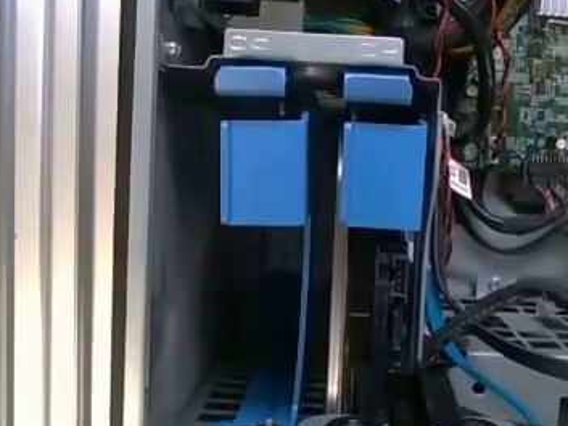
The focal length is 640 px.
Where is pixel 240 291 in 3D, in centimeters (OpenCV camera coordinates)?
(-2.0, 3.7, 30.4)

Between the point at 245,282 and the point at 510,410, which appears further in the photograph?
the point at 245,282

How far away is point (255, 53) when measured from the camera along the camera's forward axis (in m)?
0.155

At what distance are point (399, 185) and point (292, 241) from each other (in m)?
0.152

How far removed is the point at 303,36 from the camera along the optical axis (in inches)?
6.08

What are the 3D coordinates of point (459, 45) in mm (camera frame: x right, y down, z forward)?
(66, -63, 235)

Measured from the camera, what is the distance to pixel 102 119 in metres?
0.317

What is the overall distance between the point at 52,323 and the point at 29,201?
6.0cm

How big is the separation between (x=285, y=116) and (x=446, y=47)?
103 millimetres

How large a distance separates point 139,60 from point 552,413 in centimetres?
17.7

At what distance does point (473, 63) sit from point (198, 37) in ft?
0.499

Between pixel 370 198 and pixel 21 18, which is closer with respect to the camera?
pixel 370 198

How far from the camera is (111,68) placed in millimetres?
315

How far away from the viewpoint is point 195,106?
0.176 meters

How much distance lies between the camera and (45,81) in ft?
1.038

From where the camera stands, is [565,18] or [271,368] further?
[565,18]

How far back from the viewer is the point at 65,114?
1.041 ft

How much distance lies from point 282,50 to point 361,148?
3.1 cm

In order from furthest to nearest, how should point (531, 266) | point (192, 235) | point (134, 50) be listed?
point (531, 266), point (192, 235), point (134, 50)

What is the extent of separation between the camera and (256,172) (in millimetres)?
157

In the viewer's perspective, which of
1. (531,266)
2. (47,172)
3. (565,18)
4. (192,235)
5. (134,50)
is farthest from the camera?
(47,172)

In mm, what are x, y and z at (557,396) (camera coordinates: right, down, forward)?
(95, 64, 213)

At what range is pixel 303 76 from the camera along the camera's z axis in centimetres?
15.8
